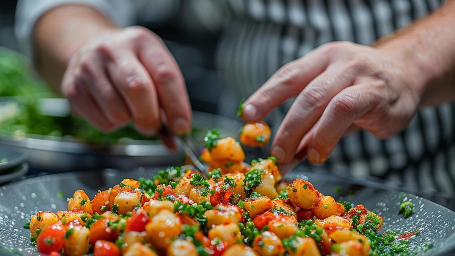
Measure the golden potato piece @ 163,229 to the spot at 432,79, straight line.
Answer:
32.1 cm
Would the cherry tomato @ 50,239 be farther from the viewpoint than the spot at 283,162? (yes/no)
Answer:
no
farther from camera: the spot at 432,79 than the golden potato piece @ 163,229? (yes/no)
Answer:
yes
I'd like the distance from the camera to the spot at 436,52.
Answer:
68.8 cm
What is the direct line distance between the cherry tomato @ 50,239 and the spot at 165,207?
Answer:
8.7 cm
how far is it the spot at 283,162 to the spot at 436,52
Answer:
19.5 cm
